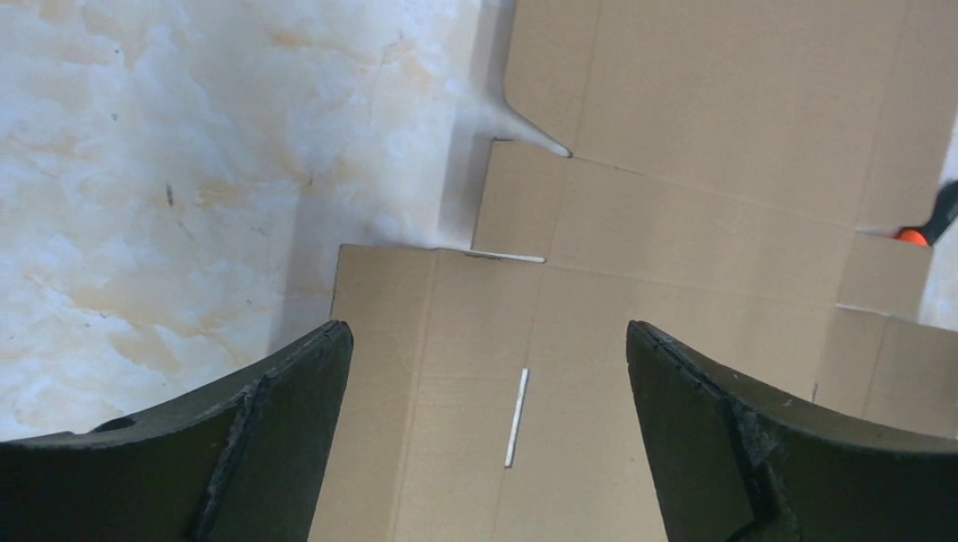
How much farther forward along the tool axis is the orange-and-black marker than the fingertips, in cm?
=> About 19.2 cm along the axis.
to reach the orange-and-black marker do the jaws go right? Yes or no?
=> yes
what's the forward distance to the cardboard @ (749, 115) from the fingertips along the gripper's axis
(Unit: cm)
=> 19.2 cm forward.
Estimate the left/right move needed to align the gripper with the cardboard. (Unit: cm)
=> Looks like 16.6 cm right.
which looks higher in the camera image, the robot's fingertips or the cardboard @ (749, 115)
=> The cardboard @ (749, 115) is higher in the camera image.
